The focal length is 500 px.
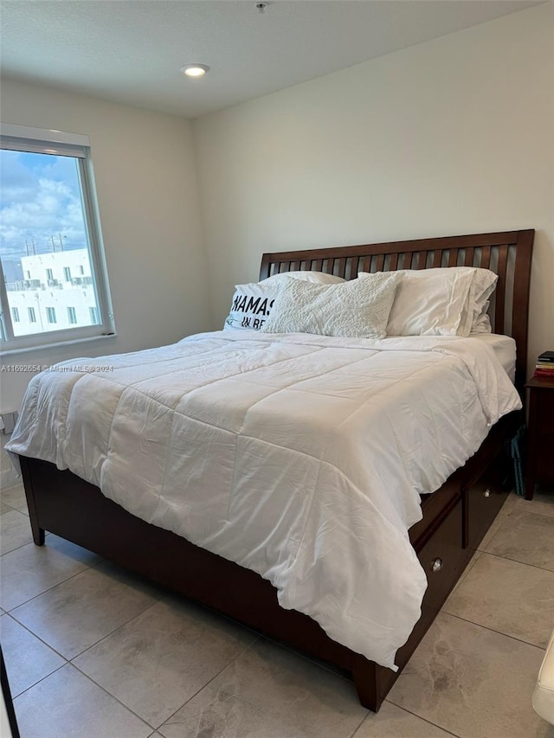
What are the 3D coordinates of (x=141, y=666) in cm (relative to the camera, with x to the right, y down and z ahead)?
(-44, 97, 163)

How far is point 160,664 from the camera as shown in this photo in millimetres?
1638

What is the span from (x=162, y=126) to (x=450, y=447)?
130 inches

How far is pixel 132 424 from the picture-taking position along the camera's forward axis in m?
1.82

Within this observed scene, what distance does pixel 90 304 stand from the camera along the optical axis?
3584mm

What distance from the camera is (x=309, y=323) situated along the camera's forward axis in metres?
2.81

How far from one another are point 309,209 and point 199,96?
109 centimetres

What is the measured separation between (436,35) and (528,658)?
2965 mm

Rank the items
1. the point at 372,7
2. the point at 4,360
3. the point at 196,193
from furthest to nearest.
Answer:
the point at 196,193 → the point at 4,360 → the point at 372,7

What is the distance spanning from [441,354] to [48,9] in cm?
230

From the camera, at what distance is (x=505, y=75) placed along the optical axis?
8.53 ft

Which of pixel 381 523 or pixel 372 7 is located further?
pixel 372 7

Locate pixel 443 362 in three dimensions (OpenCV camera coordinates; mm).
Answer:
(653, -27, 1970)

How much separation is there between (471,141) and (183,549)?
2.56 metres

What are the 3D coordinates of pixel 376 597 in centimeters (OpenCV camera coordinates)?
(25, 57, 125)

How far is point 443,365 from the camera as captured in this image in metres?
1.93

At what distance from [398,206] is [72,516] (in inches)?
98.9

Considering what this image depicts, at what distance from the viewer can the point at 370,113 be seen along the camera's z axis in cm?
311

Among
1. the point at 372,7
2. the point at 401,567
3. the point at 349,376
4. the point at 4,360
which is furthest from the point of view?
the point at 4,360

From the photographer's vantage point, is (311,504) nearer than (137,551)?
Yes

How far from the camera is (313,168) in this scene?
345 centimetres

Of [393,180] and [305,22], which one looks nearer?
[305,22]

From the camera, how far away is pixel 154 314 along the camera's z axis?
3.88m
